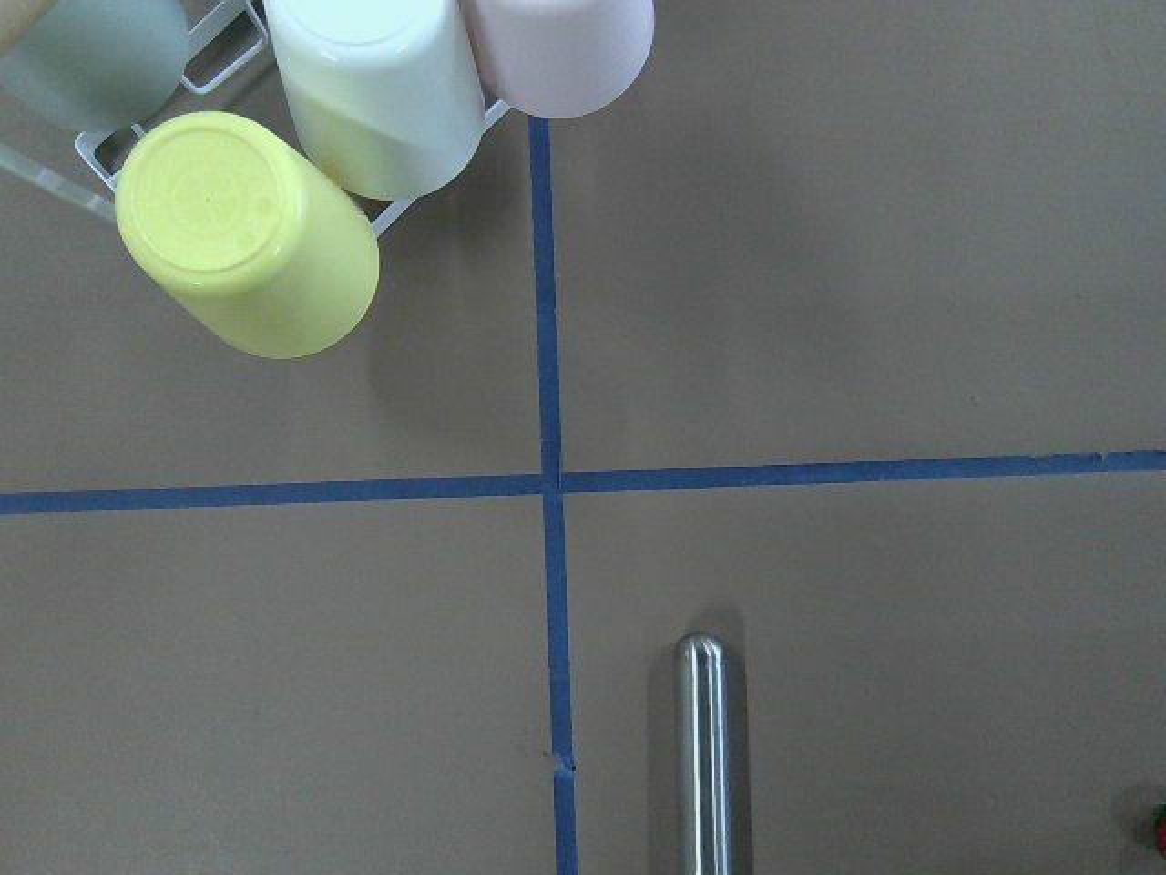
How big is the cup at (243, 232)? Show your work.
Physical size ~ 9.4 cm
Endpoints: (139, 142), (352, 327)
Apparent size = sqrt((352 - 139)**2 + (327 - 142)**2) = 282 px
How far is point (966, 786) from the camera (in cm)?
40.6
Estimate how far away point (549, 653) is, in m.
0.41
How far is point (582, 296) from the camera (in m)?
0.41
